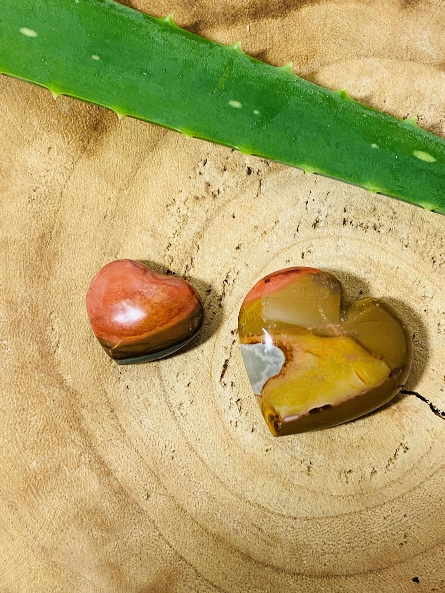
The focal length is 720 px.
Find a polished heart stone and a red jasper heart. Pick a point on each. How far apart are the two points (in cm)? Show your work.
Polished heart stone: pixel (318, 350), depth ≈ 18.5 cm
Red jasper heart: pixel (142, 311), depth ≈ 18.5 cm
Gap in the image plane ≈ 4.6 cm
Depth gap = 18.5 − 18.5 = 0.0 cm
Distance = √(gap in the image plane² + depth gap²) = √(4.6² + 0.0²) = 4.6 cm
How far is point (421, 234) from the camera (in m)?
0.197
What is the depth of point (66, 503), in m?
0.194
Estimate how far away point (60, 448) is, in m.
0.194
